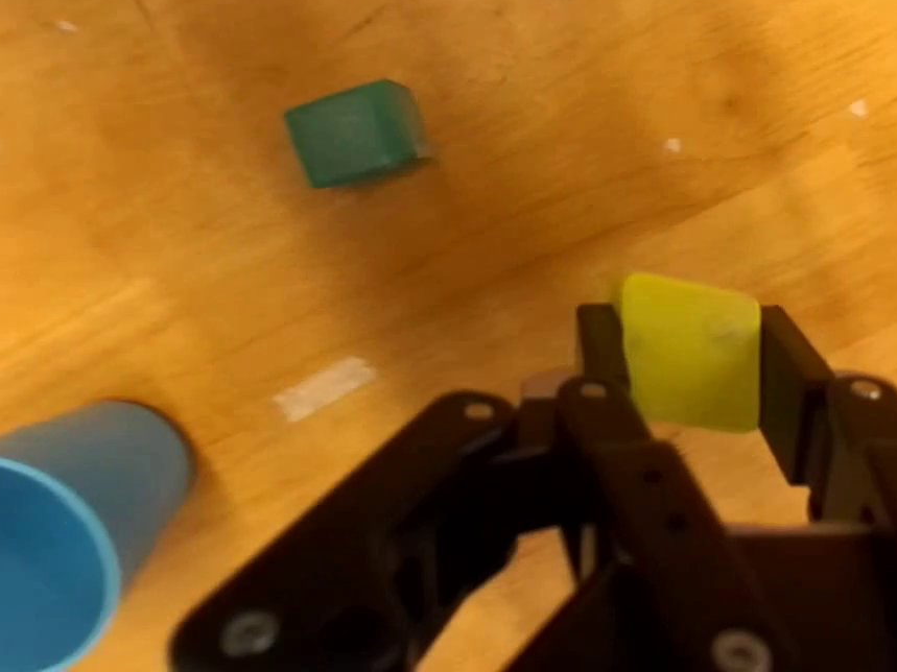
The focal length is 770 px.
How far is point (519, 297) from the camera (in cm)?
30.7
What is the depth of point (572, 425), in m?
0.12
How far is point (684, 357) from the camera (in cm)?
16.2
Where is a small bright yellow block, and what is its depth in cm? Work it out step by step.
Pixel: (688, 320)
Opposite edges: (687, 424), (689, 283)
Apparent size = √((689 - 687)² + (424 - 283)²) = 141 px
Actual size ≈ 3.0 cm
Distance = focal length × actual size / apparent size = 770 × 3.0 / 141 = 16.4 cm
